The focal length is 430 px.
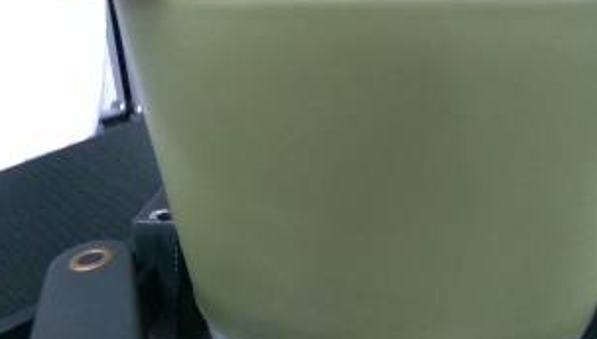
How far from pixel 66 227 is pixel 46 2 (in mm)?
1523

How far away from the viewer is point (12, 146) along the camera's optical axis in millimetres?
1528

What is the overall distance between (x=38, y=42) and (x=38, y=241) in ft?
5.021

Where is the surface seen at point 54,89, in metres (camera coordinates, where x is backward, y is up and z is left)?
(-1.540, 0.280, 0.846)

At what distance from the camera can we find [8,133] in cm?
150.8

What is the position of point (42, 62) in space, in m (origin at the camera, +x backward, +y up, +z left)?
(-1.482, 0.363, 0.856)

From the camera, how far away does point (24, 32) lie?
1417 millimetres

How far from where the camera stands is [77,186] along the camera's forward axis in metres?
0.225

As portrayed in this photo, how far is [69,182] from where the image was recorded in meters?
0.225

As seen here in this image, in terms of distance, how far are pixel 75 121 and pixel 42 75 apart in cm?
20.1

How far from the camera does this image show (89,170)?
0.235 m

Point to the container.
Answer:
[406,154]

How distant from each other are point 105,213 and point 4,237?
0.039 meters

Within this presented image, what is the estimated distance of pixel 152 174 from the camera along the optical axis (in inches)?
9.54

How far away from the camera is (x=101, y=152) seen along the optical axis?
248mm
